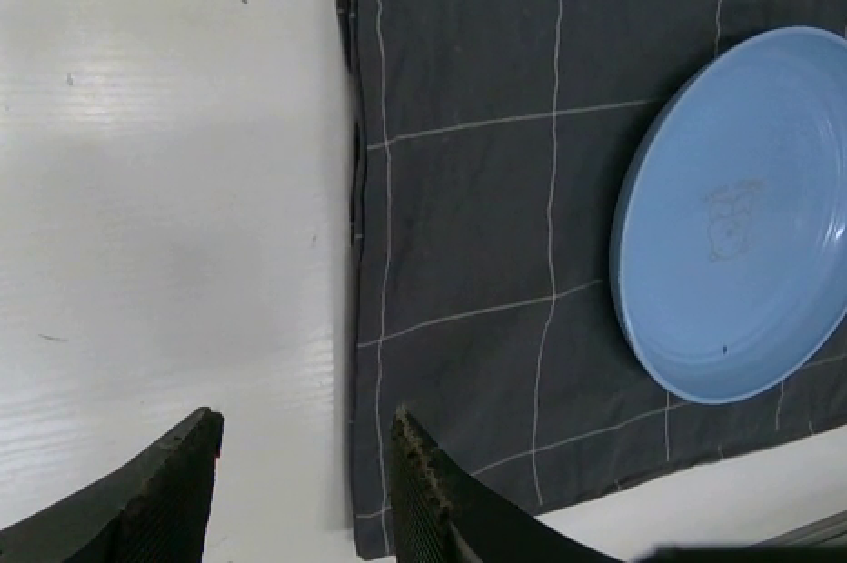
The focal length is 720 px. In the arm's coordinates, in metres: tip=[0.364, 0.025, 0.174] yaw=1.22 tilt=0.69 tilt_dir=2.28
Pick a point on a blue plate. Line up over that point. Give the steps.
Blue plate: at (753, 206)
Going straight down, the gripper lands at: (167, 276)
Gap right in the picture ≈ 0.327 m
Gap up in the picture ≈ 0.016 m
Picture right, in the arm's axes = (cos(yaw), sin(yaw)) = (cos(1.22), sin(1.22)) = (0.344, 0.939)
Picture up, in the arm's axes = (-sin(yaw), cos(yaw)) = (-0.939, 0.344)
Move = gap right * picture right + gap up * picture up = 0.327 * (0.344, 0.939) + 0.016 * (-0.939, 0.344) = (0.097, 0.313) m
Target = tip + move = (0.364, 0.025) + (0.097, 0.313) = (0.461, 0.338) m
Length of the move = sqrt(0.097^2 + 0.313^2) = 0.328 m
Already lined up (within 0.02 m)? 0.328 >= 0.02, so no
